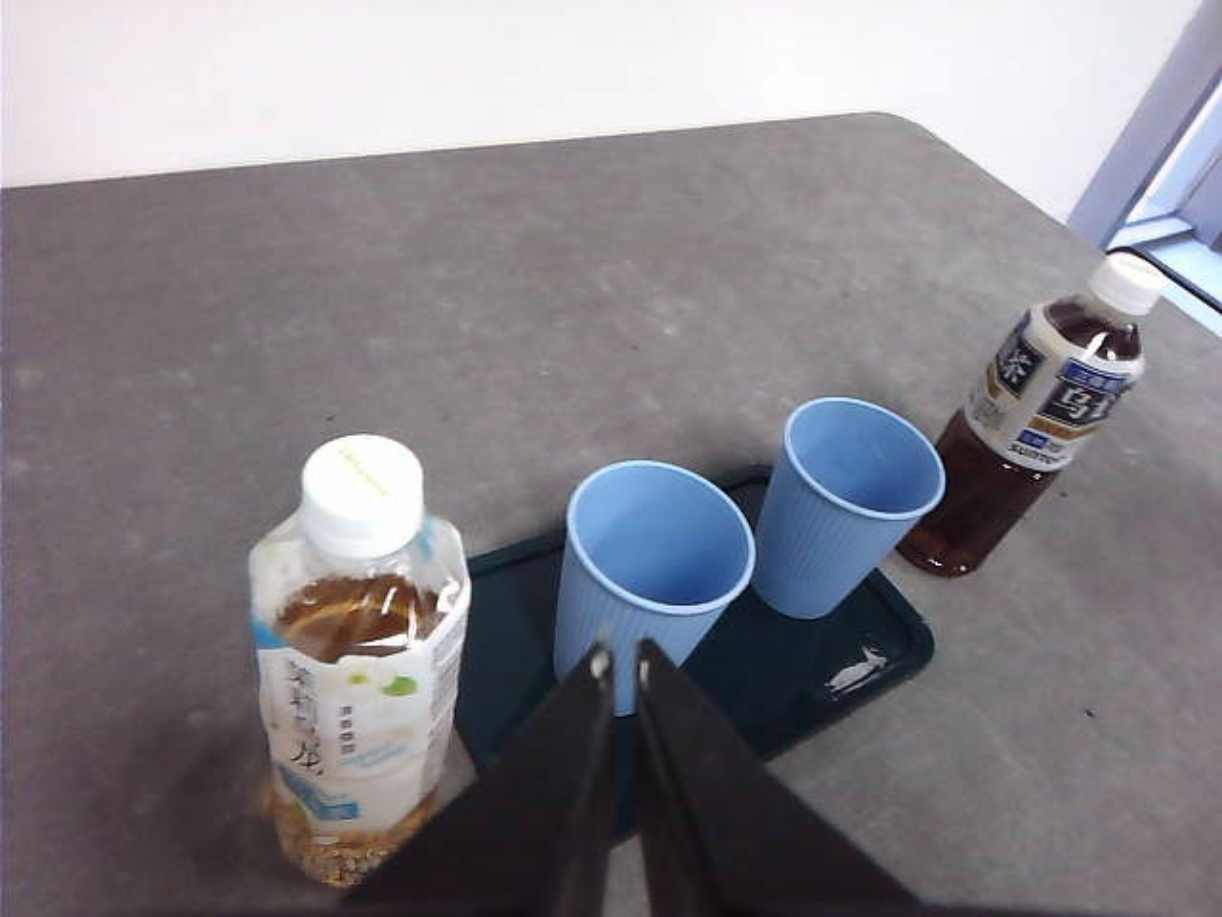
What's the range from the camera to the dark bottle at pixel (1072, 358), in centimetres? 43.3 centimetres
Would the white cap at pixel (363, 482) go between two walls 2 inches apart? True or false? true
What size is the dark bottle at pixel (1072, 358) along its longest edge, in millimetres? 213 millimetres
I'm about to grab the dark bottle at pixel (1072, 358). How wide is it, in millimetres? 62 millimetres
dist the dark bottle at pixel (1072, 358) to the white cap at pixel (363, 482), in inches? 14.2 inches
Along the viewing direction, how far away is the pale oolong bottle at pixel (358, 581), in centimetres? 23.8 centimetres
